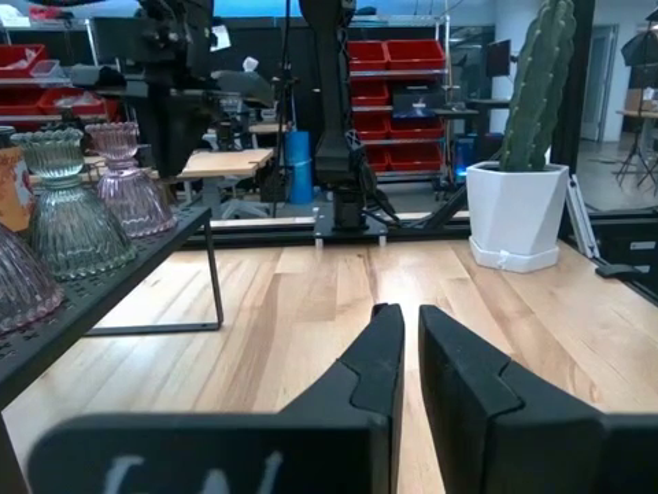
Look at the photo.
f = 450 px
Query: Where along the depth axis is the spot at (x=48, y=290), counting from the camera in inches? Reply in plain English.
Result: Roughly 10.3 inches.
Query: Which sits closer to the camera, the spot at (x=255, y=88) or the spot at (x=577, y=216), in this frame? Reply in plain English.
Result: The spot at (x=255, y=88) is nearer the lens.
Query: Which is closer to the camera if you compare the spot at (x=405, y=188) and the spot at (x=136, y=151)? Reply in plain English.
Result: The spot at (x=136, y=151) is closer to the camera.
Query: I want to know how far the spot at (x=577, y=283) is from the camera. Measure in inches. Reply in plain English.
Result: Roughly 22.0 inches.
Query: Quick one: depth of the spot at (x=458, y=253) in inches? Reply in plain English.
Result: 27.2 inches.
